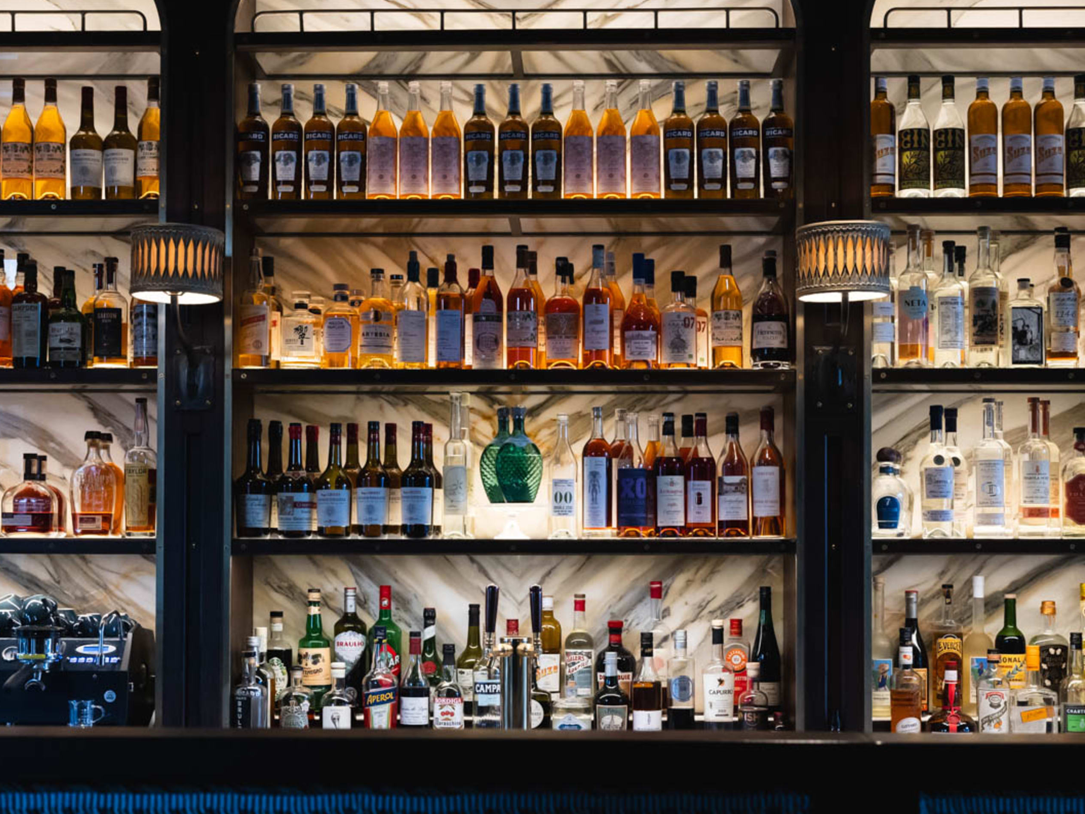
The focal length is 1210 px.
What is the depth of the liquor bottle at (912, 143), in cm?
278.3
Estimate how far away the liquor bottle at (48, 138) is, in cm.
286.7
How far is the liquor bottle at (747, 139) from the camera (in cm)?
278.1
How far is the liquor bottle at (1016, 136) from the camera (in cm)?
281.6
